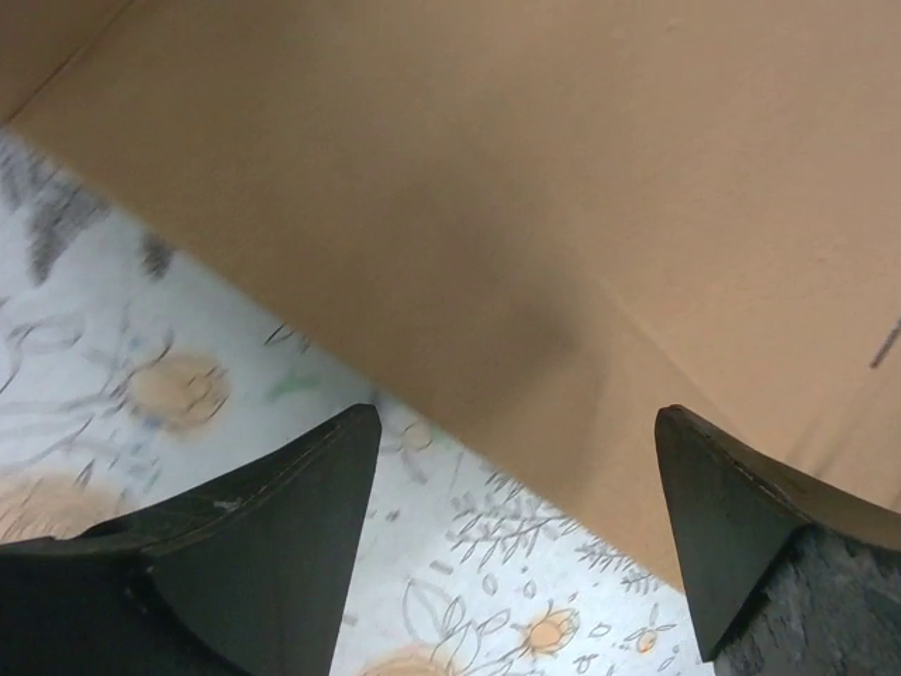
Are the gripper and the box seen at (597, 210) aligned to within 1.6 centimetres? No
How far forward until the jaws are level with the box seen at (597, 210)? 54 millimetres.
